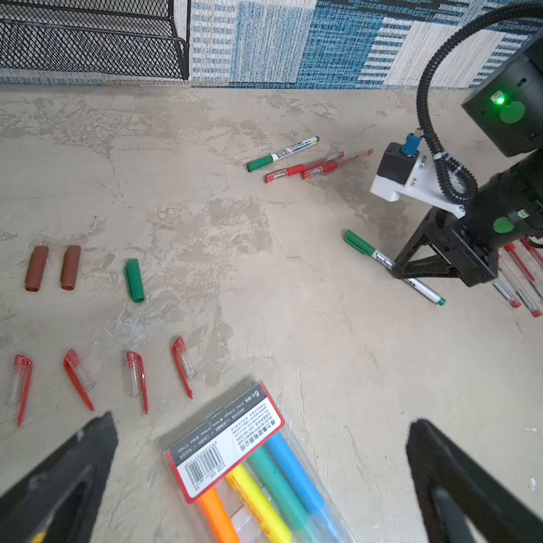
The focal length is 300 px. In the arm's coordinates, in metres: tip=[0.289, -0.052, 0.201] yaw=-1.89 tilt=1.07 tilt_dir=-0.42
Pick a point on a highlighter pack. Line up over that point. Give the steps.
Highlighter pack: at (245, 476)
Going straight down, the gripper lands at: (216, 464)
Gap right in the image ≈ 0.024 m
Gap up in the image ≈ -0.008 m
Image right, in the arm's axes = (cos(yaw), sin(yaw)) = (cos(-1.89), sin(-1.89)) = (-0.314, -0.949)
Image up, in the arm's axes = (-sin(yaw), cos(yaw)) = (0.949, -0.314)
Move = gap right * image right + gap up * image up = 0.024 * (-0.314, -0.949) + (-0.008) * (0.949, -0.314) = (-0.015, -0.020) m
Goal = tip + move = (0.289, -0.052) + (-0.015, -0.020) = (0.274, -0.072) m
Length of the move = sqrt((-0.015)^2 + (-0.020)^2) = 0.025 m
Lined up already (within 0.02 m)? 0.025 >= 0.02, so no
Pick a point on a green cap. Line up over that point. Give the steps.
Green cap: at (351, 238)
Going straight down, the gripper lands at: (216, 464)
Gap right in the image ≈ 0.158 m
Gap up in the image ≈ 0.233 m
Image right, in the arm's axes = (cos(yaw), sin(yaw)) = (cos(-1.89), sin(-1.89)) = (-0.314, -0.949)
Image up, in the arm's axes = (-sin(yaw), cos(yaw)) = (0.949, -0.314)
Move = gap right * image right + gap up * image up = 0.158 * (-0.314, -0.949) + 0.233 * (0.949, -0.314) = (0.172, -0.223) m
Goal = tip + move = (0.289, -0.052) + (0.172, -0.223) = (0.461, -0.275) m
Length of the move = sqrt(0.172^2 + (-0.223)^2) = 0.282 m
Lined up already (within 0.02 m)? 0.282 >= 0.02, so no
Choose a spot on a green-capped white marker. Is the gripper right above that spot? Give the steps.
Green-capped white marker: at (260, 163)
Going straight down, the gripper lands at: (216, 464)
Gap right in the image ≈ 0.036 m
Gap up in the image ≈ 0.333 m
Image right, in the arm's axes = (cos(yaw), sin(yaw)) = (cos(-1.89), sin(-1.89)) = (-0.314, -0.949)
Image up, in the arm's axes = (-sin(yaw), cos(yaw)) = (0.949, -0.314)
Move = gap right * image right + gap up * image up = 0.036 * (-0.314, -0.949) + 0.333 * (0.949, -0.314) = (0.305, -0.139) m
Goal = tip + move = (0.289, -0.052) + (0.305, -0.139) = (0.594, -0.191) m
Length of the move = sqrt(0.305^2 + (-0.139)^2) = 0.335 m
Lined up (within 0.02 m)? 0.335 >= 0.02, so no
